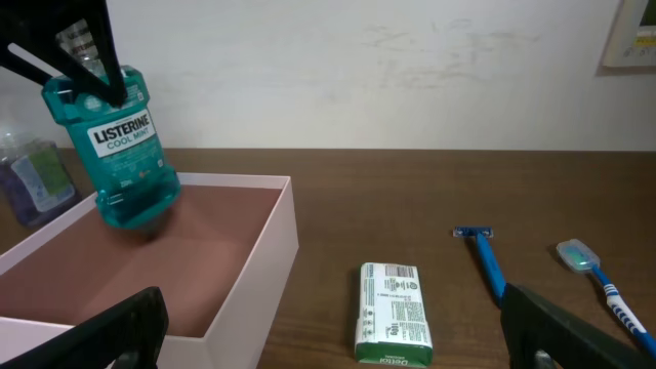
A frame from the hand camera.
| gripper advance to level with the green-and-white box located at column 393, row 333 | 0.107 m |
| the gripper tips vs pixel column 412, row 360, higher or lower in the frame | higher |
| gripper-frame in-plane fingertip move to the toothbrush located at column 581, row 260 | 0.252 m to the right and 0.134 m down |
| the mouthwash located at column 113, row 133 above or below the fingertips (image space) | above |
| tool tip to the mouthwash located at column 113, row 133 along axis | 0.187 m |
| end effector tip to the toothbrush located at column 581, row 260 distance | 0.345 m |
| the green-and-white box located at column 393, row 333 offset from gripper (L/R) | 0.050 m to the right |
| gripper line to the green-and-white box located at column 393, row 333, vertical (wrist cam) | 0.134 m down |
